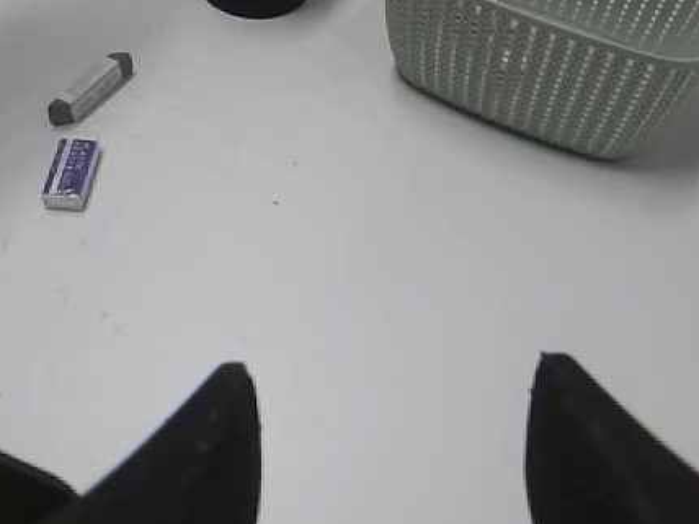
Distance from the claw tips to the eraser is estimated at 37 centimeters.
